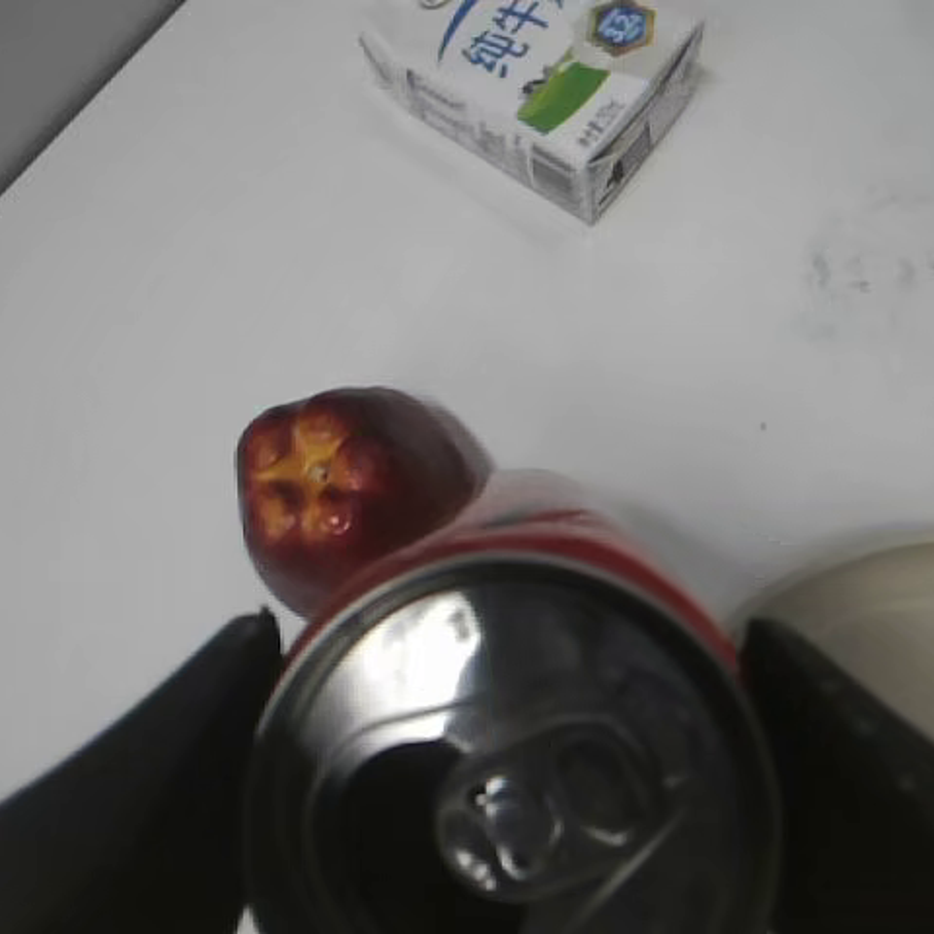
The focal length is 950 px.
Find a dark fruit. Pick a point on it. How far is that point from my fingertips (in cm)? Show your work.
Where the fingertips would meet: at (509, 698), depth ≈ 12.0 cm
Dark fruit: at (329, 487), depth ≈ 26.6 cm
Forward = object depth - fingertip depth = 26.6 - 12.0 = 14.6 cm
Right of the fingertips ≈ -4.7 cm
Down from the fingertips ≈ -1.9 cm
Distance = √(forward² + right² + down²) = √(14.6² + (-4.7)² + (-1.9)²) = 15.5 cm
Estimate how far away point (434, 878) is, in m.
0.09
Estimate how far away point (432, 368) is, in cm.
32.0
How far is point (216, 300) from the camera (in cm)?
33.9
